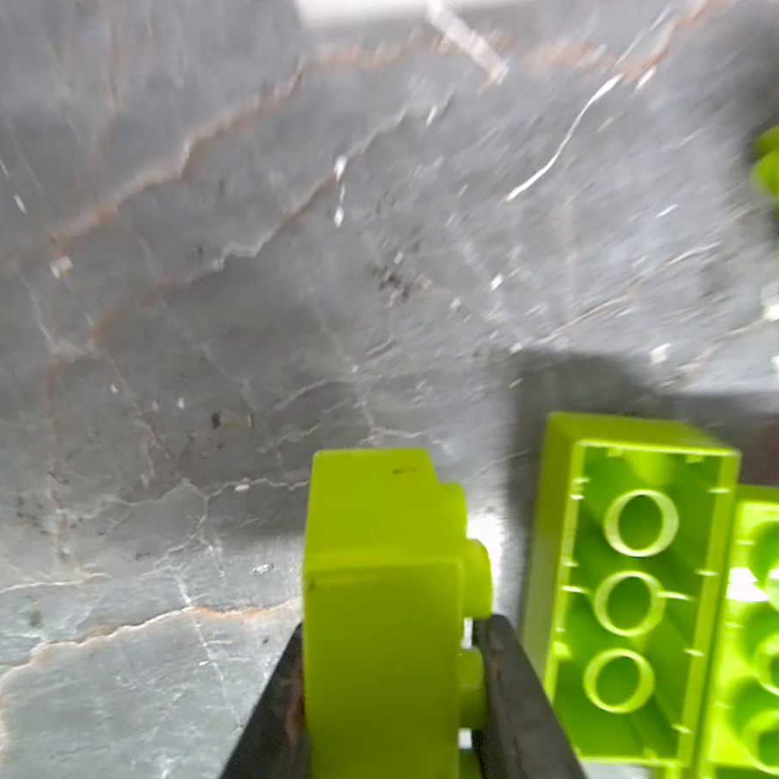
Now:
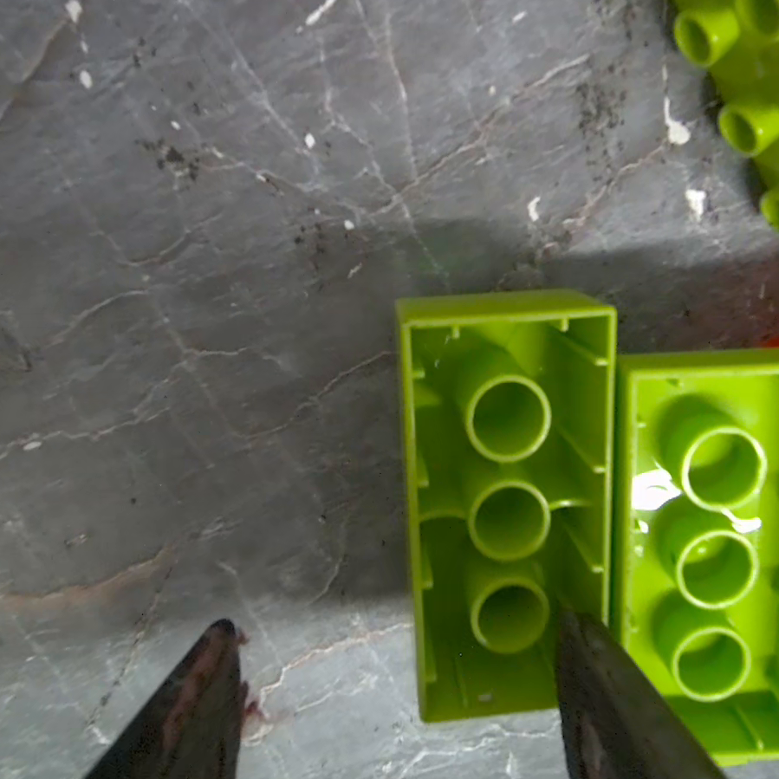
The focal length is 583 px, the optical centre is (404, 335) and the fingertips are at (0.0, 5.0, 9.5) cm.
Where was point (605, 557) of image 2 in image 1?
[703, 643]
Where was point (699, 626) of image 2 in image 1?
[771, 710]
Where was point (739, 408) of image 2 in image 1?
out of view
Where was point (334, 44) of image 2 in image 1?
[527, 214]
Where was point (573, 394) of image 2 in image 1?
[686, 508]
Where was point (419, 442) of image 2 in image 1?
[575, 531]
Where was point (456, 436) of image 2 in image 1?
[592, 530]
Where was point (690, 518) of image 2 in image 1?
[768, 620]
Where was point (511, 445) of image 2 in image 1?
[636, 543]
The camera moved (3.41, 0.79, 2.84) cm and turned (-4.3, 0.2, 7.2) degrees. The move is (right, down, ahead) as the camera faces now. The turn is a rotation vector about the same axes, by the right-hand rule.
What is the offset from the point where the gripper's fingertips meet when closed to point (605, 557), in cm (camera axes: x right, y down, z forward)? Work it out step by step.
Same point in image 1: (703, 643)
Lens distortion: small
With the camera's turn undone = (703, 643) rotated by (4.3, -0.2, -7.2) degrees = (723, 551)
Parallax in x = 723 - 605 = 118 px
Pixels from centre = 723 - 404 = 319 px
Depth = (focal length * move right - pixels from centre * move ahead) / parallax = (583 * 3.41 - 319 * 2.84) / 118 = (1988.03 - 905.96) / 118 = 1082.07 / 118 = 9.2 cm
Right of the camera ~ 3.2 cm
Down from the camera ~ 3.3 cm
Offset = (right, down, depth) - fingertips = (3.2, 3.3, 9.2) - (0.0, 5.0, 9.5) = (3.2, -1.7, -0.3) cm
Is that point where the fingertips would close? maybe
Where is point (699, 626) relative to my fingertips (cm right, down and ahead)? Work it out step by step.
Same point in image 1: (771, 710)
Lens distortion: small
With the camera's turn undone = (771, 710) rotated by (4.3, -0.2, -7.2) degrees = (793, 604)
Parallax in x = 793 - 699 = 94 px
Pixels from centre = 793 - 404 = 389 px
Depth = (focal length * move right - pixels from centre * move ahead) / parallax = (583 * 3.41 - 389 * 2.84) / 94 = (1988.03 - 1104.76) / 94 = 883.27 / 94 = 9.4 cm
Right of the camera ~ 4.8 cm
Down from the camera ~ 4.4 cm
Offset = (right, down, depth) - fingertips = (4.8, 4.4, 9.4) - (0.0, 5.0, 9.5) = (4.8, -0.6, -0.1) cm
Is that point where the fingertips would close? maybe
